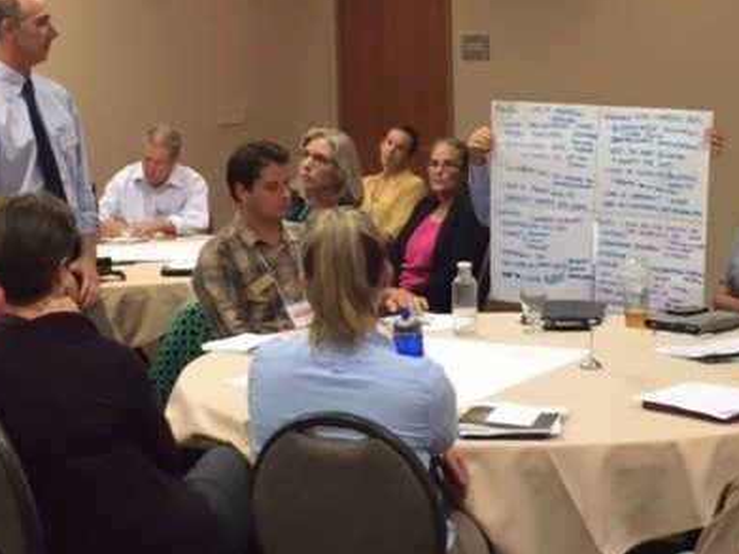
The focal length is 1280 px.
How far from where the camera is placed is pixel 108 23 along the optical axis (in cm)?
765

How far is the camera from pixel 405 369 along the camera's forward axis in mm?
2354

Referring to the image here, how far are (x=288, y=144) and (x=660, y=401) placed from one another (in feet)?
20.6

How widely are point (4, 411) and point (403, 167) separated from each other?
3.87 metres

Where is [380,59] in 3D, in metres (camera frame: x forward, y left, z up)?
(8.42, -0.07, 1.43)

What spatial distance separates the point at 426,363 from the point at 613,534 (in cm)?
56

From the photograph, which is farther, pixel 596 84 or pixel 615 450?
pixel 596 84

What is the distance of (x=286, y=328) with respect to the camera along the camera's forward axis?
3.87 metres

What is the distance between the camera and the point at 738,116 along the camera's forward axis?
679cm

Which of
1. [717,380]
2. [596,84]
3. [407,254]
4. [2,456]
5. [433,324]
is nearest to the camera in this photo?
[2,456]

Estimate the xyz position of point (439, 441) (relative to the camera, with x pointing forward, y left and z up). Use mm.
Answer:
(2385, -131, -307)

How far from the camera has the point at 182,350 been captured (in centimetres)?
385

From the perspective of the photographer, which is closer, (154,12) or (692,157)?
(692,157)

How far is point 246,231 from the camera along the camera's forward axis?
3938mm

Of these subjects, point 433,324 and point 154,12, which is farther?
point 154,12

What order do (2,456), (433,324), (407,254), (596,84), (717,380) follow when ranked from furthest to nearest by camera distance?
(596,84) → (407,254) → (433,324) → (717,380) → (2,456)

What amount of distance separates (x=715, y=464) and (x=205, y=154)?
6.01 m

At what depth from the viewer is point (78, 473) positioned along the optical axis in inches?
94.9

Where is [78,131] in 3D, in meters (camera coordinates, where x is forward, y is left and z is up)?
(4.50, 1.02, 0.51)

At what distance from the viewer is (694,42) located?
271 inches

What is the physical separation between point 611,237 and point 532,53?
3664mm

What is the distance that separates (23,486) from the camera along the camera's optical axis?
235cm

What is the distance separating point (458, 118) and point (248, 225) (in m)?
4.19
